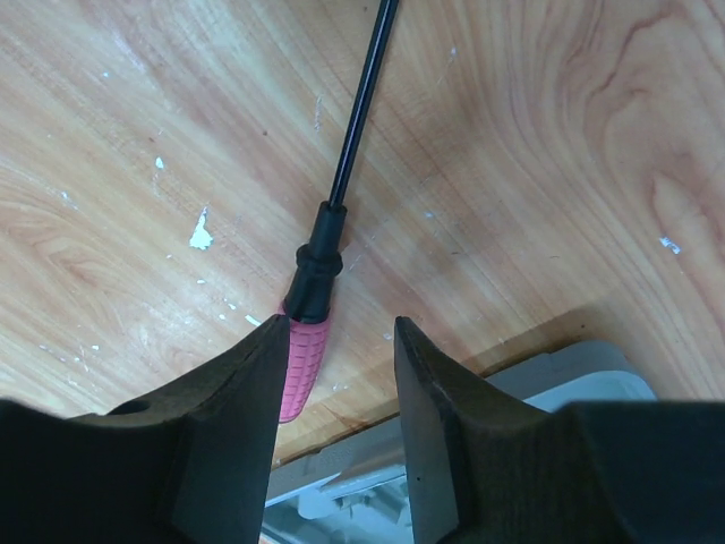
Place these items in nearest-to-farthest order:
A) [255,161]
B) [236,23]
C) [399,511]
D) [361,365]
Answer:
[236,23]
[255,161]
[361,365]
[399,511]

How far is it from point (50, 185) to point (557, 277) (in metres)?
0.179

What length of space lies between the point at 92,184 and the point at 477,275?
137mm

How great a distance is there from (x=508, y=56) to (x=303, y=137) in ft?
0.202

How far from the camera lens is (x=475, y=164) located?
0.440 ft

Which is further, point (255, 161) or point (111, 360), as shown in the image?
point (111, 360)

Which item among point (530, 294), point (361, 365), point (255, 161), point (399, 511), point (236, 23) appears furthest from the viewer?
point (399, 511)

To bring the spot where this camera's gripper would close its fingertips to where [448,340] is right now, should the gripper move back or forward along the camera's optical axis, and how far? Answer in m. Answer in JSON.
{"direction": "forward", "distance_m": 0.028}

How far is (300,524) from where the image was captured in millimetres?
248

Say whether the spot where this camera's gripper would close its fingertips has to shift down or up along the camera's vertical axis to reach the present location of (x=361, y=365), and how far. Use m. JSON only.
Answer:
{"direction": "down", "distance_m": 0.022}

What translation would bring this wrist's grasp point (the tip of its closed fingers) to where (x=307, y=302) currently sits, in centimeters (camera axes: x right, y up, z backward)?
(-1.1, 0.8, -0.2)

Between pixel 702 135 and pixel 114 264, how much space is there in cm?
20.0

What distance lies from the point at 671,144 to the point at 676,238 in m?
0.034

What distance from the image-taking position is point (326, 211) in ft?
0.454

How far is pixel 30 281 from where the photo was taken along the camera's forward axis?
0.177 metres

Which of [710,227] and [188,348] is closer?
[710,227]

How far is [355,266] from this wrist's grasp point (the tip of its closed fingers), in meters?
0.023

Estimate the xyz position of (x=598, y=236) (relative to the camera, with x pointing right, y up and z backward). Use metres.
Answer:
(0.079, 0.011, -0.145)

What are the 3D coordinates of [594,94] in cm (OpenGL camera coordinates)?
(6.5, 4.8, -12.0)

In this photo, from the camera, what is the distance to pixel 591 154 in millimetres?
130

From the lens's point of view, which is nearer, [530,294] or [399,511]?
[530,294]

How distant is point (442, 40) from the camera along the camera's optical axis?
4.55 inches

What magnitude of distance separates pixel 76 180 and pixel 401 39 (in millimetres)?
116

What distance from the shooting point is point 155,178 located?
14.5 cm

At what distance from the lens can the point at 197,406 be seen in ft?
0.245

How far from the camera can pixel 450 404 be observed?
0.076m

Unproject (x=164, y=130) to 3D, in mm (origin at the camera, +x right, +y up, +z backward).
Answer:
(-60, 43, -136)
